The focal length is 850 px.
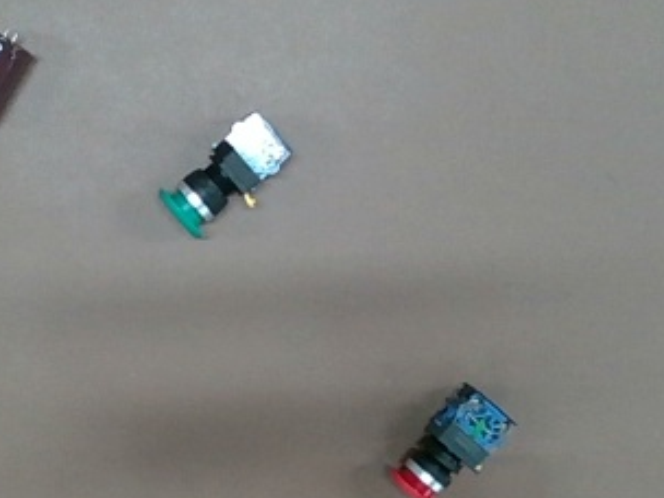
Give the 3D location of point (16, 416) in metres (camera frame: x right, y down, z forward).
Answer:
(-0.204, 0.108, 0.521)

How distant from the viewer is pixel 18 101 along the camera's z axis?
0.501 m

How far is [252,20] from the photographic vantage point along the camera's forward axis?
1.690 feet

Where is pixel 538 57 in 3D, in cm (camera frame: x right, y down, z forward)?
(12.3, -11.5, 54.0)

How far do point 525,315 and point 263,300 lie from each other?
167mm

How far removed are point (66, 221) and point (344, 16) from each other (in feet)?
0.690

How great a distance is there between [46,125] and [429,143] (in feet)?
0.771

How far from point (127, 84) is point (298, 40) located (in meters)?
0.106

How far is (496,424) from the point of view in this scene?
53.3cm

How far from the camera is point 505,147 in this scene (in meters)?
0.544

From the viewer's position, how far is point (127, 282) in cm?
52.2

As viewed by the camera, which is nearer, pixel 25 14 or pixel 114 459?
pixel 25 14

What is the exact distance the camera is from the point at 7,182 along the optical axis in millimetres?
505

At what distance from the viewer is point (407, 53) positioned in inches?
20.85

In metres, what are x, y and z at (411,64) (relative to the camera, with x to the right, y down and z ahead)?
(0.046, -0.111, 0.531)

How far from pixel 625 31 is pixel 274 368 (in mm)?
297

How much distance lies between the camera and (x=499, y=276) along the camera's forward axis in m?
0.552

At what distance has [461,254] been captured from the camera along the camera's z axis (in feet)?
1.796

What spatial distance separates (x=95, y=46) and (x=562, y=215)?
30.7 centimetres

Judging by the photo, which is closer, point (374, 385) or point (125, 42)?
point (125, 42)

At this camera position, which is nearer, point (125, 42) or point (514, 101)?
point (125, 42)
